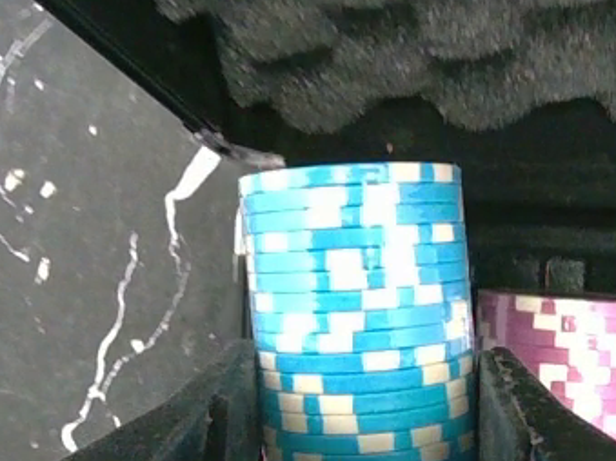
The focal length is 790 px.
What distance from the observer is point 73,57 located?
0.794 feet

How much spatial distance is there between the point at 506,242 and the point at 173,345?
0.359ft

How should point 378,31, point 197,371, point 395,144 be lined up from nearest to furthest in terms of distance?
point 378,31, point 395,144, point 197,371

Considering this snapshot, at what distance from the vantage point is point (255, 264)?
0.133 metres

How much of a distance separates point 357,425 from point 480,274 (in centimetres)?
7.2

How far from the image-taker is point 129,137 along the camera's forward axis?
23.6 cm

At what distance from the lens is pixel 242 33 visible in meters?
0.141

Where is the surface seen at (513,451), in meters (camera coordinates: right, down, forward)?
(0.027, 0.029, 0.098)

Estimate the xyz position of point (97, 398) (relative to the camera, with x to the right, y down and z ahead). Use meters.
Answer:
(-0.061, 0.050, 0.238)

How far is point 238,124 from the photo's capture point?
168 millimetres

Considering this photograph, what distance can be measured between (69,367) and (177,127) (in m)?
0.078

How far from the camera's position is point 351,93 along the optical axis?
163 mm

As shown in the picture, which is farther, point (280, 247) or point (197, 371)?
point (197, 371)

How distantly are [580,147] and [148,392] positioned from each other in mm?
142

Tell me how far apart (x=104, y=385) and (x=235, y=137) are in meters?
0.104

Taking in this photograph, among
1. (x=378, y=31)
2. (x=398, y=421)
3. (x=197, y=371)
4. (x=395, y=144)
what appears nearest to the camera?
(x=398, y=421)

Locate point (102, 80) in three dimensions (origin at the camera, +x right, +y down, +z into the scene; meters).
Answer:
(-0.058, -0.043, 0.239)

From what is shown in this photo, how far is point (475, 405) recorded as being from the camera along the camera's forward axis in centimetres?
13.2

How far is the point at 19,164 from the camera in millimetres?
247

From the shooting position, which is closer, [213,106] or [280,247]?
[280,247]

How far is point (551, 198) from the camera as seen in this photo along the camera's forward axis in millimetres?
164

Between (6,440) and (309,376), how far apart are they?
0.158 m

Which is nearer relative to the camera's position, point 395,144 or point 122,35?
point 122,35
